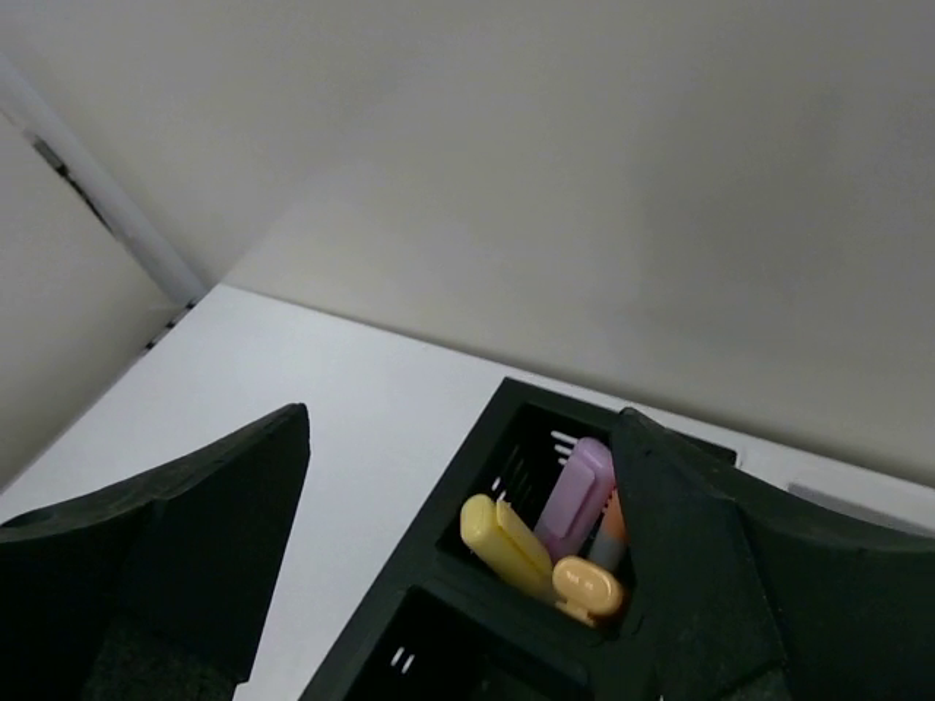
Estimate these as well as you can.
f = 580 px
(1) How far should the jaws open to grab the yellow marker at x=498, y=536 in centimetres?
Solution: 2.1 centimeters
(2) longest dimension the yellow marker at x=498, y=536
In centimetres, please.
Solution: 4.5 centimeters
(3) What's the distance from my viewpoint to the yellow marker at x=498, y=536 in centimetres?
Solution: 22.0 centimeters
